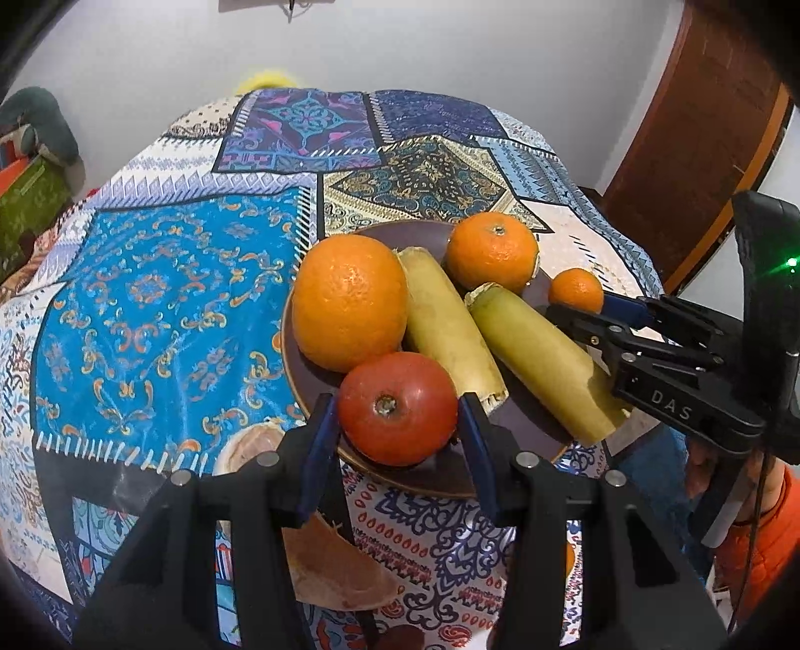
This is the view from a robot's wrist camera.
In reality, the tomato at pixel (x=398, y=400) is 4.5 centimetres wide.
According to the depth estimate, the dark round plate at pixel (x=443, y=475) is 13.1 centimetres from the camera.
